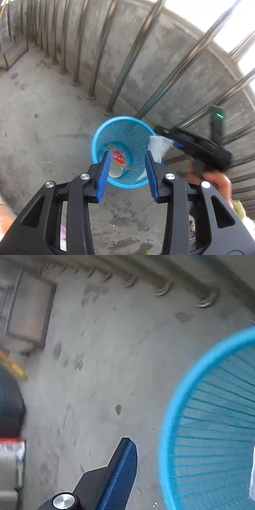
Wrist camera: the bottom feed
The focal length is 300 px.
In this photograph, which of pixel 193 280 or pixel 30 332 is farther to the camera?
pixel 30 332

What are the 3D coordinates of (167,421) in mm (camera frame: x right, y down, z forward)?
(40, 39, 297)

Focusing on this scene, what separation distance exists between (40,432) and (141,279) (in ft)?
2.183

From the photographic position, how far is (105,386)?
80.9 cm

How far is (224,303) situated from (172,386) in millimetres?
204

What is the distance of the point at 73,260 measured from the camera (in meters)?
1.022

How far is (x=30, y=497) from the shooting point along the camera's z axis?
1.087m

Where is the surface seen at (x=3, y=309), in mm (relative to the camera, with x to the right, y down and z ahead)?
(-611, -334, 1313)

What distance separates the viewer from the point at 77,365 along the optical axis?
0.950m

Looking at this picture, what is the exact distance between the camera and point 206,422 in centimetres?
31.9

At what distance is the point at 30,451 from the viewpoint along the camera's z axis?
1131 millimetres

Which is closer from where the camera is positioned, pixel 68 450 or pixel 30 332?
pixel 68 450

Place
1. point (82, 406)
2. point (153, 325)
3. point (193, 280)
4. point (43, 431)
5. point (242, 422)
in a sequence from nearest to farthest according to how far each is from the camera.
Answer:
point (242, 422) < point (193, 280) < point (153, 325) < point (82, 406) < point (43, 431)

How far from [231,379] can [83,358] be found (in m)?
0.683

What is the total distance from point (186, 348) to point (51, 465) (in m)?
0.642

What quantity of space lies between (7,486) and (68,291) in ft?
2.853

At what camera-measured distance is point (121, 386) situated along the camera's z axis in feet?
2.475

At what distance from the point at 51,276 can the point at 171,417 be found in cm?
121.9

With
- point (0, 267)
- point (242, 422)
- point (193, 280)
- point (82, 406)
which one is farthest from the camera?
point (0, 267)

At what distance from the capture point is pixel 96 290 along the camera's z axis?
96.9 centimetres

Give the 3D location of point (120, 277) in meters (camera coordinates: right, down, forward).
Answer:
(-0.030, -0.320, 0.876)

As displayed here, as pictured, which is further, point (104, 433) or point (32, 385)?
point (32, 385)

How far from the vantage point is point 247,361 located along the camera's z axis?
28.5 cm
